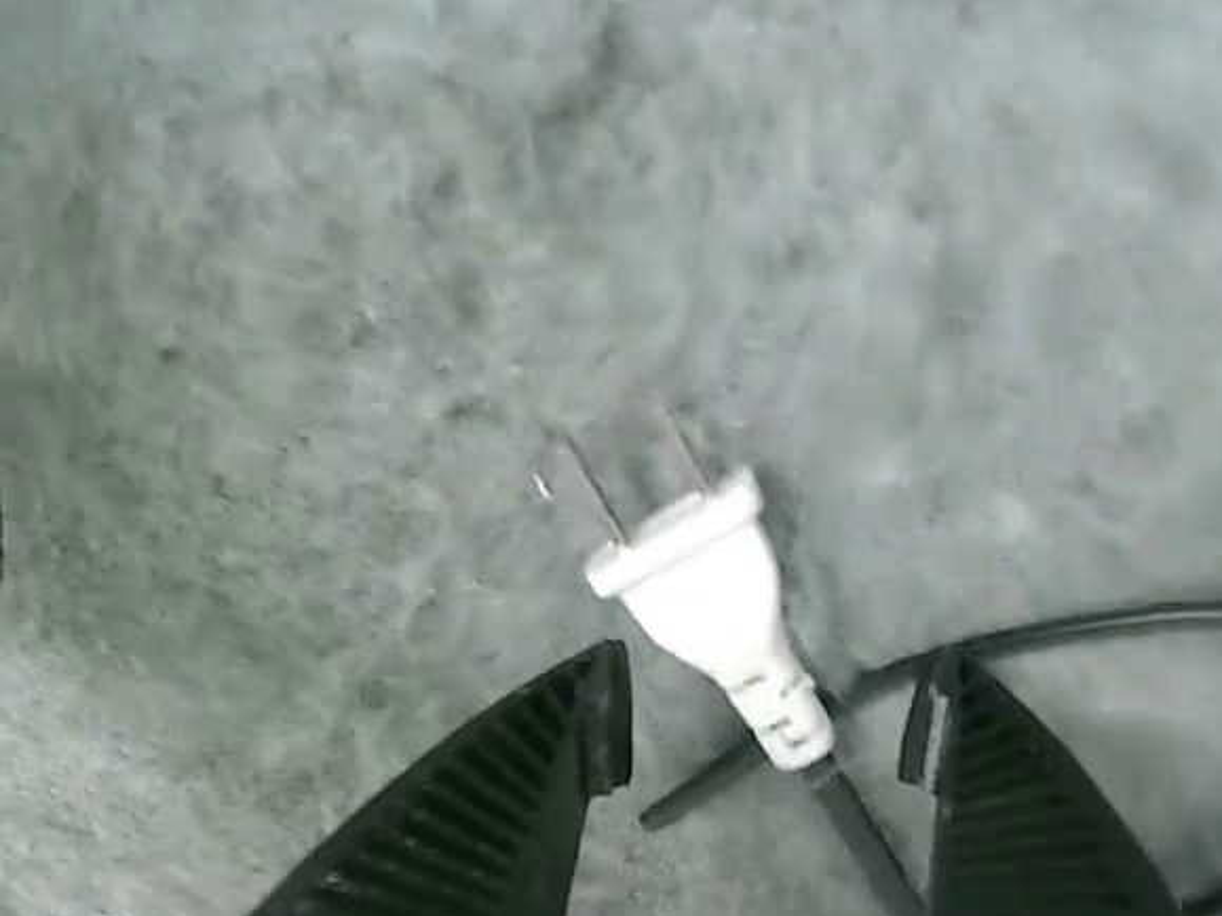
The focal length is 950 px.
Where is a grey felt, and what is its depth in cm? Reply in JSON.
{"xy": [993, 271], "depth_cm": 11.4}
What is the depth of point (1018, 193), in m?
0.110
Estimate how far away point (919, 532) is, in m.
0.129
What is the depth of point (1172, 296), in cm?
11.0
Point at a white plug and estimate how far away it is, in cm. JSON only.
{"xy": [697, 573], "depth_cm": 13.0}
